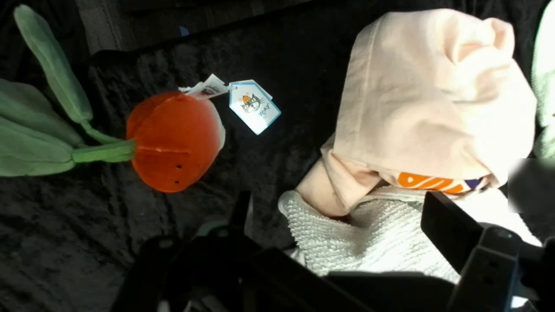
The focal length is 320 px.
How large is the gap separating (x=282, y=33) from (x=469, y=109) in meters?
0.17

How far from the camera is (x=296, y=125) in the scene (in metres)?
0.31

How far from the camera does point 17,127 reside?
0.20 meters

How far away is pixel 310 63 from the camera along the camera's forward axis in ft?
0.99

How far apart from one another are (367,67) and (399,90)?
3.5 cm

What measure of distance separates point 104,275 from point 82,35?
90.5 cm

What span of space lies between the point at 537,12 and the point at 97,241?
19.85 inches

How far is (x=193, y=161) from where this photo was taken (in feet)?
0.77

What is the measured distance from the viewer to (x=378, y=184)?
1.040 ft

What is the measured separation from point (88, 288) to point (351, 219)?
0.894 ft

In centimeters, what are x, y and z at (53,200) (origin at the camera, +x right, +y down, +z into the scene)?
(-20.2, 3.8, 28.5)

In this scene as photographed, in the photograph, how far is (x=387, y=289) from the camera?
8.9 centimetres

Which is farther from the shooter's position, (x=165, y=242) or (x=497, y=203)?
(x=497, y=203)

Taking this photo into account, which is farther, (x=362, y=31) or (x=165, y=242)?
(x=362, y=31)

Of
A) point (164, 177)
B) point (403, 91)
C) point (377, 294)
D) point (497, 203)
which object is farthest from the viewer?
point (497, 203)

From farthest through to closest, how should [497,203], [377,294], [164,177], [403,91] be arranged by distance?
[497,203]
[403,91]
[164,177]
[377,294]

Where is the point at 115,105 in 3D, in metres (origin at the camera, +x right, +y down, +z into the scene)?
(-0.140, -0.045, 0.272)

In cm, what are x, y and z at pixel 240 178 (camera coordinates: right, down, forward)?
(-3.8, 2.0, 31.8)

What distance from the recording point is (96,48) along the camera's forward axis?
985 millimetres

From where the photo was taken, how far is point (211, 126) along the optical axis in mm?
248

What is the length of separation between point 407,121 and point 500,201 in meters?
0.13

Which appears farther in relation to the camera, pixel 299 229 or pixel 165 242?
pixel 299 229

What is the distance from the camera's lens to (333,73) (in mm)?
307
